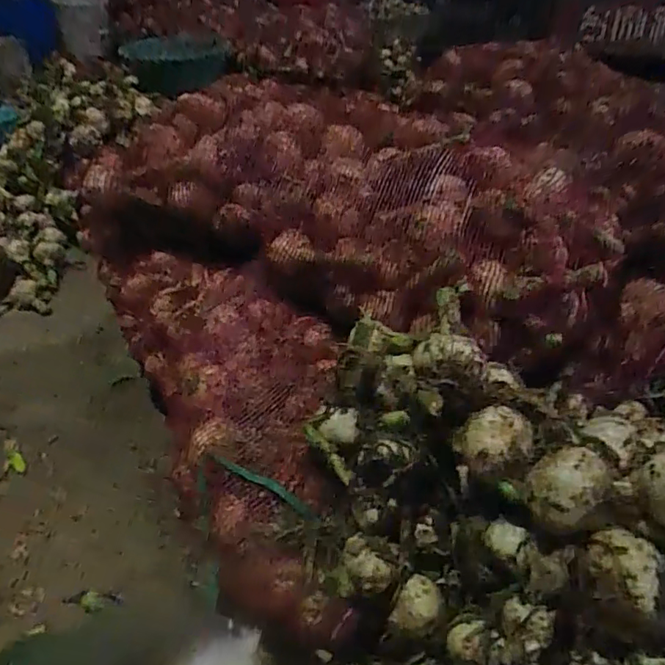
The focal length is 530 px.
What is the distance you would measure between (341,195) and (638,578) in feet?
1.63

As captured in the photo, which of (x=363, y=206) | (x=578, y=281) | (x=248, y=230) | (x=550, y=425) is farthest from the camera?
(x=248, y=230)

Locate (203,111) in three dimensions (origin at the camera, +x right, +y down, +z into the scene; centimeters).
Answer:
(-19.9, -34.1, 82.3)

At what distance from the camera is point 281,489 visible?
50.2cm

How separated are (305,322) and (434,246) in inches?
7.27

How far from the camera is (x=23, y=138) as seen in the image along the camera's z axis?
1511 millimetres

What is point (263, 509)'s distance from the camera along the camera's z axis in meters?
0.50

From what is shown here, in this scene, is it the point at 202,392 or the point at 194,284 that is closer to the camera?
the point at 202,392

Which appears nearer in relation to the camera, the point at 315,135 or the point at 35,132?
the point at 315,135

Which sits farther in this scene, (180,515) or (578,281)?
(180,515)

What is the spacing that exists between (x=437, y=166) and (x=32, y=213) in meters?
1.24

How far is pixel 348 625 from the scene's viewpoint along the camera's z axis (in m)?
0.45

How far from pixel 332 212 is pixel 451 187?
137 millimetres

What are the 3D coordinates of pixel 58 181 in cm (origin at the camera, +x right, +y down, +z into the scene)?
(-76.0, -41.8, 147.7)

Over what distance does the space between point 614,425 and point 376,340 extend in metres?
0.23

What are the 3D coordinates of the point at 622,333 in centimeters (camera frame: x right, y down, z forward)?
(37.8, 0.1, 68.1)

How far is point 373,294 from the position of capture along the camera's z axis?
0.59 meters

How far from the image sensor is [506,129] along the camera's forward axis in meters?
0.88

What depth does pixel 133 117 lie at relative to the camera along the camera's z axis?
4.796 feet

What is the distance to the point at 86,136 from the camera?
1.41m

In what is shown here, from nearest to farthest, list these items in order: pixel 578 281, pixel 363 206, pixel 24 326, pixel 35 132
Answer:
pixel 578 281 < pixel 363 206 < pixel 24 326 < pixel 35 132

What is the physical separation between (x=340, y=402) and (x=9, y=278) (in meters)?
1.03

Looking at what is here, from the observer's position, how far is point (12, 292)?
3.700 ft
